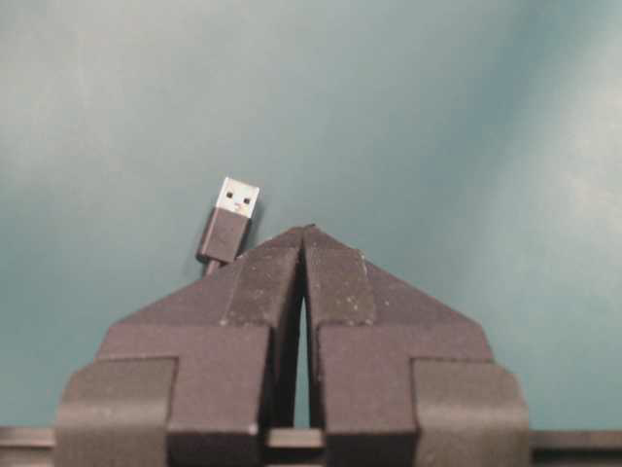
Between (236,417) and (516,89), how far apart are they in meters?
0.16

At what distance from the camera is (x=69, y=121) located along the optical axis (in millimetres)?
178

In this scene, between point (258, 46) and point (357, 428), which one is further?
point (258, 46)

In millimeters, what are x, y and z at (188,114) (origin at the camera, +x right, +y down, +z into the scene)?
(-35, -37, 183)

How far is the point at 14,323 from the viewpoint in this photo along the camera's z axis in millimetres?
161

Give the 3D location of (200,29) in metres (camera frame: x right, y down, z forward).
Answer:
(-0.032, -0.064, 0.191)

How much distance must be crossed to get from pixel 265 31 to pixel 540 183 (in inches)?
3.73

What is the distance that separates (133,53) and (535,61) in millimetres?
125

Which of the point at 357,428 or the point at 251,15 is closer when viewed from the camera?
the point at 357,428

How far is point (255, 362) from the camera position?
7.9 centimetres

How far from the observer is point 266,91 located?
189mm

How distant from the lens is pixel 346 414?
7.1cm

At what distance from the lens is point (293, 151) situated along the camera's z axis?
0.18 meters

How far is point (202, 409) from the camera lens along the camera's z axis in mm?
71

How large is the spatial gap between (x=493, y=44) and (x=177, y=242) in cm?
11.7

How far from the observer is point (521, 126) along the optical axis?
0.634 ft

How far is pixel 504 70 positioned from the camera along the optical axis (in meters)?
0.20

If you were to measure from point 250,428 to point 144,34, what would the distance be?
15.1cm

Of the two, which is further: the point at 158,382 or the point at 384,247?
the point at 384,247

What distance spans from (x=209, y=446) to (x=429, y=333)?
0.03 m

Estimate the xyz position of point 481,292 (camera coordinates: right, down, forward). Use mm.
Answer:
(49, 14, 178)
